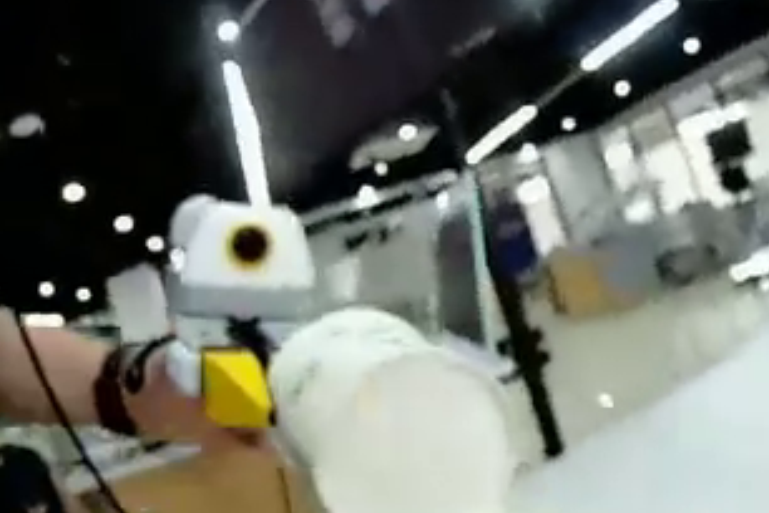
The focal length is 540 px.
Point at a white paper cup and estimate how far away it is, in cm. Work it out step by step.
Position in the image: (393, 421)
Opposite edges: (311, 477), (489, 377)
Size in the image = √((489 - 311)² + (477 - 377)²) = 204 px
Actual size ≈ 5.1 cm
Depth = focal length · actual size / size in the image = 540 · 5.1 / 204 = 13.5 cm
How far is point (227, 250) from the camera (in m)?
0.279
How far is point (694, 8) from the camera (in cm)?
401.8
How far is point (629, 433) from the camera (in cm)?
68.8
